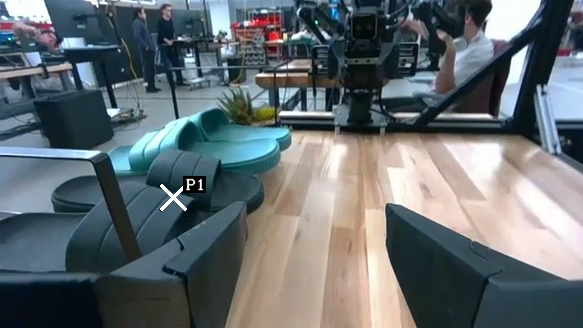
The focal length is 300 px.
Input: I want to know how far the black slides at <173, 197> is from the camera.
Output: ~27.8 centimetres
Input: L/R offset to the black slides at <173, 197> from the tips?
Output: 12.4 centimetres to the left
